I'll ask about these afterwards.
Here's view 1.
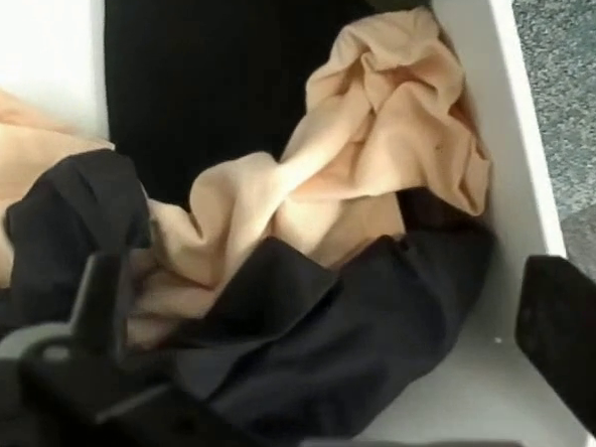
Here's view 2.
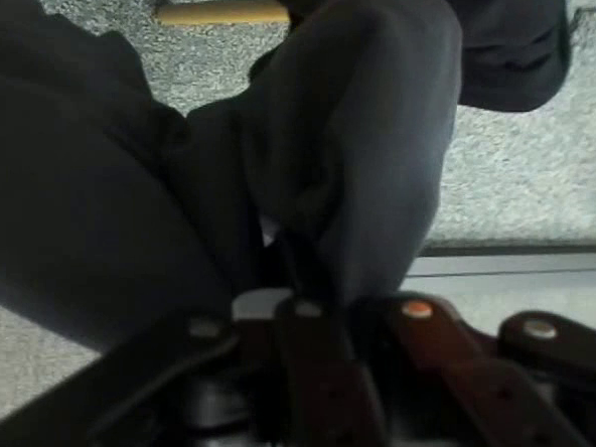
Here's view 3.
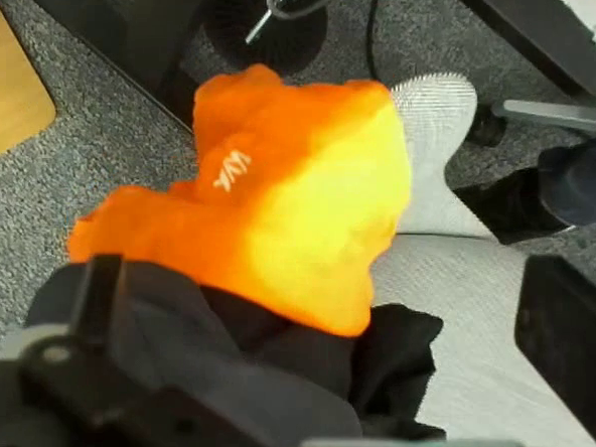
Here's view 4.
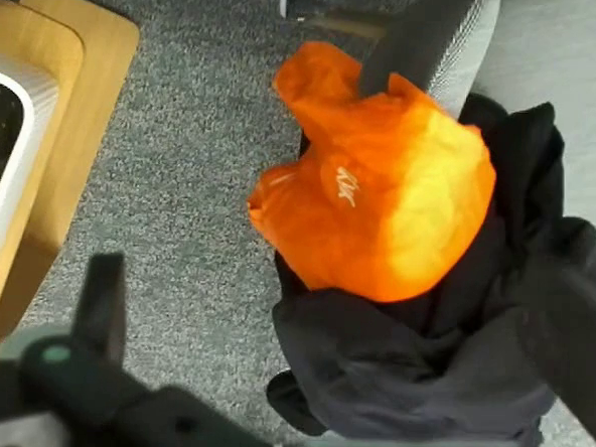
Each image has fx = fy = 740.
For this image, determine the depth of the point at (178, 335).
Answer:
1405mm
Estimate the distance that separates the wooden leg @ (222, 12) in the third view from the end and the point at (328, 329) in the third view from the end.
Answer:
1033mm
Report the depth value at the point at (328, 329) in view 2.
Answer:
124mm
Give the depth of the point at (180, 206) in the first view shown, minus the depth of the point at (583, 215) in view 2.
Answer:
-1521mm
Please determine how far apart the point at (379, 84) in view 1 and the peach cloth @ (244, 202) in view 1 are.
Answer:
81mm
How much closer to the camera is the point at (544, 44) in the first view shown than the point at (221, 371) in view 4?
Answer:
348mm
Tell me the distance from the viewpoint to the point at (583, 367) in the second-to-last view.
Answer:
146mm
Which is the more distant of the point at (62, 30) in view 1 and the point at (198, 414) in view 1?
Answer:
The point at (62, 30) in view 1
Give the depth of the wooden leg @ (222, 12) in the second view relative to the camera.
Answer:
1094mm
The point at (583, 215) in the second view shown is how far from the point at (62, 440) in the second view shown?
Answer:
1951mm
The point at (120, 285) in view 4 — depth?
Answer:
140mm
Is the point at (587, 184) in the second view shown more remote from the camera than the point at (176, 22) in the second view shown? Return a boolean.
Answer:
True
